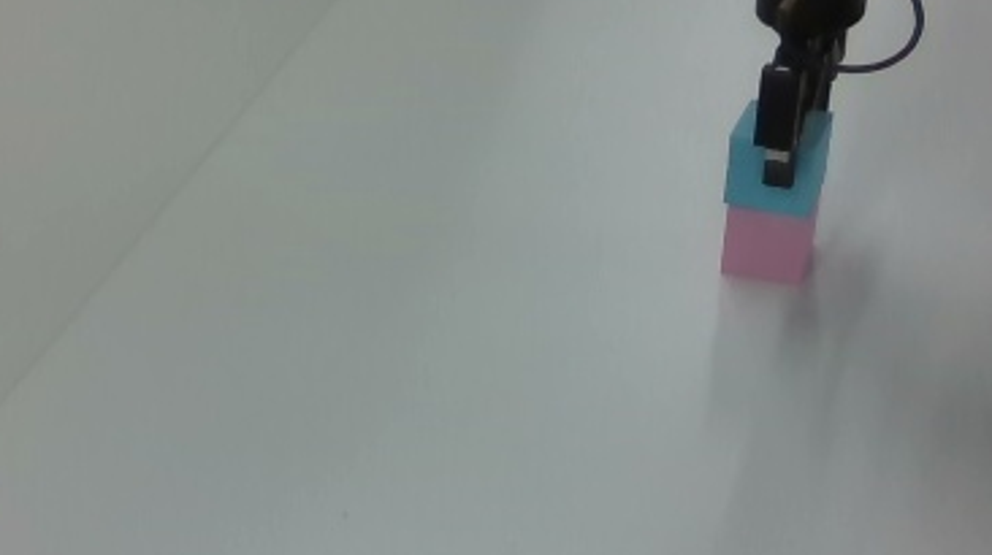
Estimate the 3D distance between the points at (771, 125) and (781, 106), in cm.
3.5
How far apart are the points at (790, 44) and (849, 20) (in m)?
0.042
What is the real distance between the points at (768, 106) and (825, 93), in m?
0.125
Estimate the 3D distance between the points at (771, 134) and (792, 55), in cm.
5.6
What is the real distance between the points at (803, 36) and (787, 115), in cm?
5.5
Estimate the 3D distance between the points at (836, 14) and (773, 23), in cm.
4.2
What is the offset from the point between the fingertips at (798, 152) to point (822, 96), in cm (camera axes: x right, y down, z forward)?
2.2, -4.5, 1.1
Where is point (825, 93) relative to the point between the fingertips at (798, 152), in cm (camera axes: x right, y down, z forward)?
2.3, -4.6, 0.9
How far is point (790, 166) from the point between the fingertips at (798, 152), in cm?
5.4
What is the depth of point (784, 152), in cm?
118.7
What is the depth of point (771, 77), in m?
1.144
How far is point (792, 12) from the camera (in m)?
1.142
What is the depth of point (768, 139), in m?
1.167
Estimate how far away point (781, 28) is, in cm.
115.4
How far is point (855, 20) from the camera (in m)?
1.148
